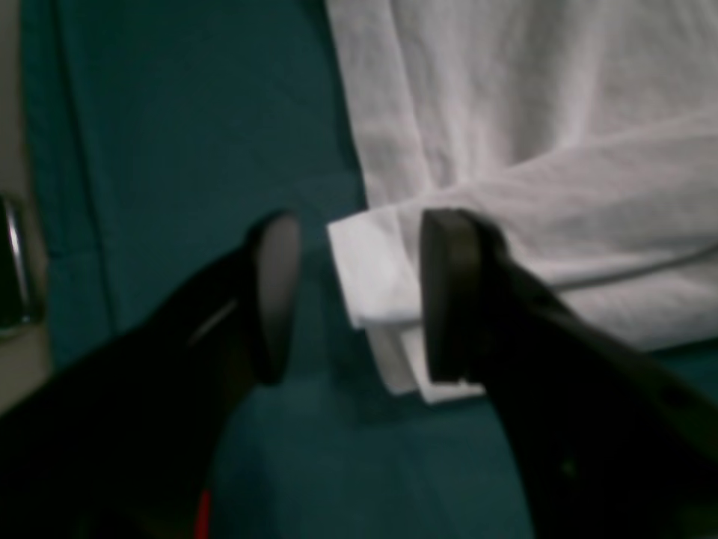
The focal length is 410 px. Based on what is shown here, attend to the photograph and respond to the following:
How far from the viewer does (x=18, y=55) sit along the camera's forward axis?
21.8cm

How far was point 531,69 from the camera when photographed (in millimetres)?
169

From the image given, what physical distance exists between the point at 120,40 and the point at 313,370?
189 millimetres

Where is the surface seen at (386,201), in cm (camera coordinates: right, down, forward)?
(1.2, -3.0, 17.8)

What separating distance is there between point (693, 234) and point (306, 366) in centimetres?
16.2

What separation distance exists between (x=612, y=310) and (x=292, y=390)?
136mm

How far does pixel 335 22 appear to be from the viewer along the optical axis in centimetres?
18.6

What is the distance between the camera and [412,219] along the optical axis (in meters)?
0.16

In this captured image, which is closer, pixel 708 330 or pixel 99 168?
pixel 708 330

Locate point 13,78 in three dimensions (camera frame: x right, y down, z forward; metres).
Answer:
(-0.182, -0.100, 0.218)

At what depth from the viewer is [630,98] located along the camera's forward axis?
161 mm

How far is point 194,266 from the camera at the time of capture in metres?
0.19

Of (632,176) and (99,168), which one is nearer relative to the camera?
(632,176)

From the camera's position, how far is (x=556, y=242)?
154mm

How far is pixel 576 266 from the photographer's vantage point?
6.00 inches

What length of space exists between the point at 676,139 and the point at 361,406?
0.539 ft

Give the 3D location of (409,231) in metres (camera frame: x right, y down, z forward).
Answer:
(0.021, -0.015, 0.164)

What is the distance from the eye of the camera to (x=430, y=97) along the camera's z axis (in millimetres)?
176

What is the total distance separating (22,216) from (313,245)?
0.511 feet

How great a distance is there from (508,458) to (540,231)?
0.307ft
